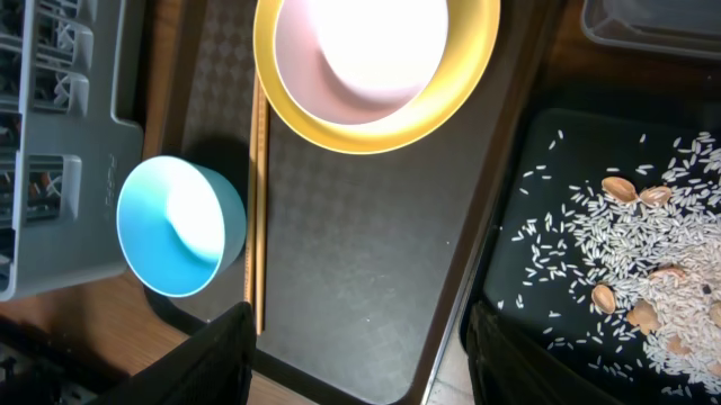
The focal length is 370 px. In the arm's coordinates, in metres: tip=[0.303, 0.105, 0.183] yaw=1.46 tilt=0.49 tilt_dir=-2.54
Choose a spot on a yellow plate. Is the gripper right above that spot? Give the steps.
Yellow plate: pixel (379, 136)
Where the gripper would land: (441, 231)
Error right in the picture ≈ -0.045 m
Error up in the picture ≈ 0.069 m
Picture right, in the arm's axes = (cos(yaw), sin(yaw)) = (cos(1.46), sin(1.46)) = (0.111, 0.994)
Picture up, in the arm's axes = (-sin(yaw), cos(yaw)) = (-0.994, 0.111)
Move = error right × picture right + error up × picture up = -0.045 × (0.111, 0.994) + 0.069 × (-0.994, 0.111) = (-0.074, -0.037) m
Goal = tip + move = (0.303, 0.105) + (-0.074, -0.037) = (0.229, 0.068) m
Length of the move = √((-0.074)² + (-0.037)²) = 0.083 m
Lined up (within 0.02 m)? 0.083 ≥ 0.02, so no
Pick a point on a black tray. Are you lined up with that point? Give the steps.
Black tray: pixel (604, 117)
Where the gripper would land: (441, 231)
Error right in the picture ≈ 0.102 m
Error up in the picture ≈ 0.080 m
Picture right, in the arm's axes = (cos(yaw), sin(yaw)) = (cos(1.46), sin(1.46)) = (0.111, 0.994)
Picture up, in the arm's axes = (-sin(yaw), cos(yaw)) = (-0.994, 0.111)
Move = error right × picture right + error up × picture up = 0.102 × (0.111, 0.994) + 0.080 × (-0.994, 0.111) = (-0.068, 0.110) m
Goal = tip + move = (0.303, 0.105) + (-0.068, 0.110) = (0.235, 0.215) m
Length of the move = √((-0.068)² + 0.110²) = 0.129 m
Lined up (within 0.02 m)? 0.129 ≥ 0.02, so no
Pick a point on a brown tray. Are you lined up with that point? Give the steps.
Brown tray: pixel (379, 217)
Where the gripper would land: (441, 231)
Error right in the picture ≈ -0.049 m
Error up in the picture ≈ 0.008 m
Picture right, in the arm's axes = (cos(yaw), sin(yaw)) = (cos(1.46), sin(1.46)) = (0.111, 0.994)
Picture up, in the arm's axes = (-sin(yaw), cos(yaw)) = (-0.994, 0.111)
Move = error right × picture right + error up × picture up = -0.049 × (0.111, 0.994) + 0.008 × (-0.994, 0.111) = (-0.013, -0.048) m
Goal = tip + move = (0.303, 0.105) + (-0.013, -0.048) = (0.290, 0.057) m
Length of the move = √((-0.013)² + (-0.048)²) = 0.050 m
Lined up (within 0.02 m)? 0.050 ≥ 0.02, so no
